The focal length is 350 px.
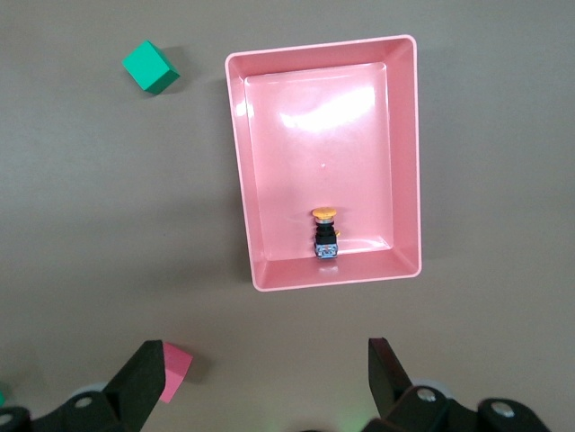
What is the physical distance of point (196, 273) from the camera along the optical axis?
59.7 cm

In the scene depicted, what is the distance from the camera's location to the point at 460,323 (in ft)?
2.03

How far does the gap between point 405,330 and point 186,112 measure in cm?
52.5

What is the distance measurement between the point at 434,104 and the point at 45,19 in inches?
23.46

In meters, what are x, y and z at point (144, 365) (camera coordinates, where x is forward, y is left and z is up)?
(0.129, 0.054, -0.055)

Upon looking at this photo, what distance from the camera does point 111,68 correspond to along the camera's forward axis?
0.52m

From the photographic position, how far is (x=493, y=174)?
0.56m

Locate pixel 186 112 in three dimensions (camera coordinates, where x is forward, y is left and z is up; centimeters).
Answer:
(53.8, 16.0, 16.3)

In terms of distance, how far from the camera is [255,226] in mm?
532

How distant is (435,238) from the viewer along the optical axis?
1.911ft

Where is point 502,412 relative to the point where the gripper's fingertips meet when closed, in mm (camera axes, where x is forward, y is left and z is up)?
(-71, -68, 7)

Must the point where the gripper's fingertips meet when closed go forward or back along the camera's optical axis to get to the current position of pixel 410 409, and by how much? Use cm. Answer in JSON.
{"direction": "back", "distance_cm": 6.6}

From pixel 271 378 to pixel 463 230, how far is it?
0.43m

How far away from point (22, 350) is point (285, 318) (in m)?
0.48

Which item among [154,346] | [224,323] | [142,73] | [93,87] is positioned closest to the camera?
[154,346]

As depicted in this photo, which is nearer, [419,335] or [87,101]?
[87,101]

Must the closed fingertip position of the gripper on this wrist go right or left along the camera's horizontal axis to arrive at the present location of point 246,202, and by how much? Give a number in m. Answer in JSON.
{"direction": "left", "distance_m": 0.049}

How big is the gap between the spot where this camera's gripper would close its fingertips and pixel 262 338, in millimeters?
489

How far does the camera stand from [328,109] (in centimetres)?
53.6

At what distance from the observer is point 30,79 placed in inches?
20.72

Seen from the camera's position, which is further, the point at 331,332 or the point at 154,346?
the point at 331,332

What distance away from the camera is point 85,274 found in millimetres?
597

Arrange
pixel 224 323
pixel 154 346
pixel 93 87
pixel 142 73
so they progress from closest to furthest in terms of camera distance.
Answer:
pixel 154 346 → pixel 142 73 → pixel 93 87 → pixel 224 323

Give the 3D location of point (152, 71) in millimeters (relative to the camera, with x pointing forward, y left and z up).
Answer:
(479, 191, 202)

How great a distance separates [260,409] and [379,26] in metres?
0.69

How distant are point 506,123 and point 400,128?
0.612 ft

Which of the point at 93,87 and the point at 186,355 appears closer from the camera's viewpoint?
the point at 93,87
